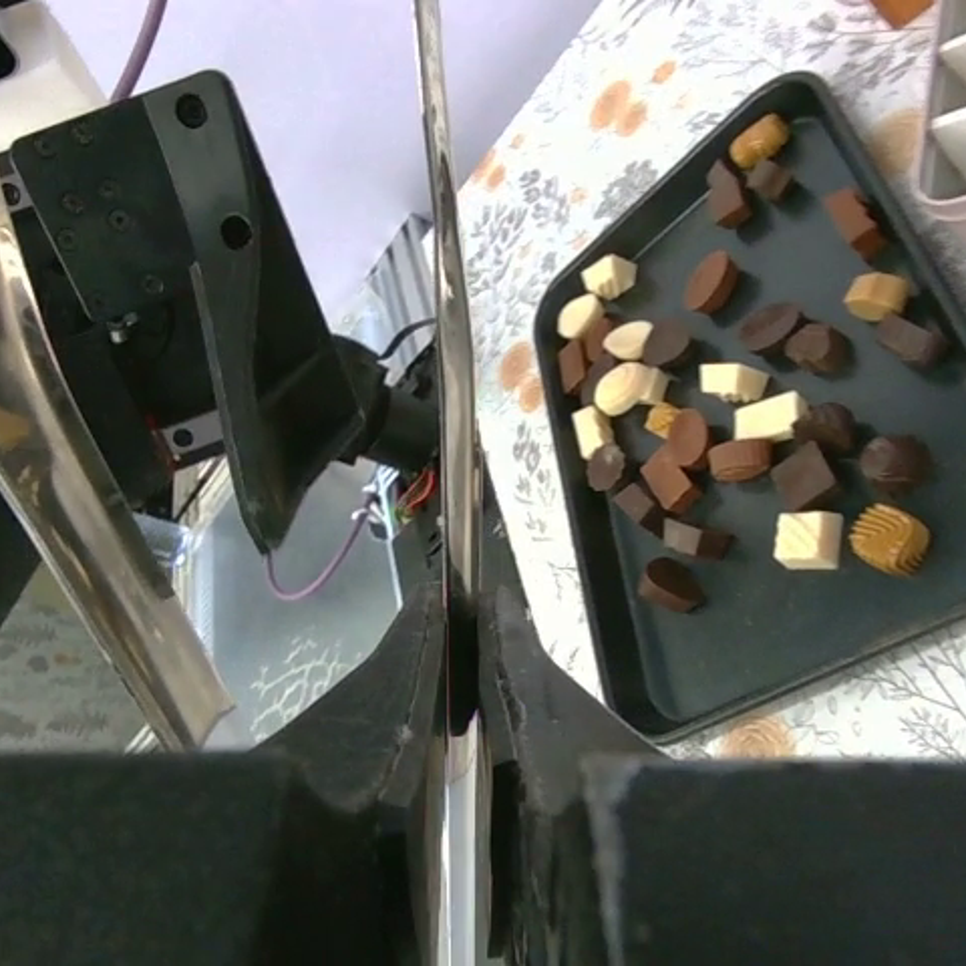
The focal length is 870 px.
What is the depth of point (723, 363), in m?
0.471
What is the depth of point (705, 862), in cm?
3.1
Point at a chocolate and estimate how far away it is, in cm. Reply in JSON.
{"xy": [892, 457], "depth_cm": 38.8}
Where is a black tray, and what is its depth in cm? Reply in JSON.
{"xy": [785, 624], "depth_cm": 42.4}
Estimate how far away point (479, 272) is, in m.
0.763
